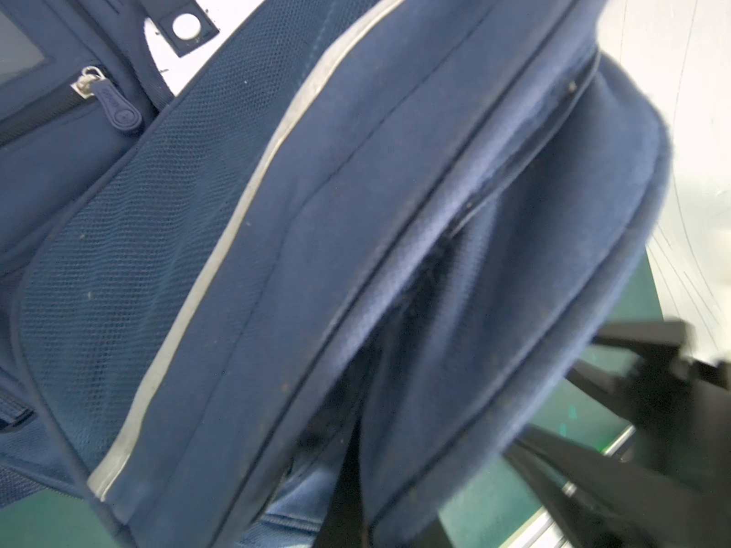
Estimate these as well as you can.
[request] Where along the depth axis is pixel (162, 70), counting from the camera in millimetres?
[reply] 177
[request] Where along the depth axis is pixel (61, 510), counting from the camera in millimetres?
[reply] 191
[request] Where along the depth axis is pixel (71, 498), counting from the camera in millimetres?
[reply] 191
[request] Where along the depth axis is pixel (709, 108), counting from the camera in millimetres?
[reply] 454
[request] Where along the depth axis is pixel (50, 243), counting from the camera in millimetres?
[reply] 141
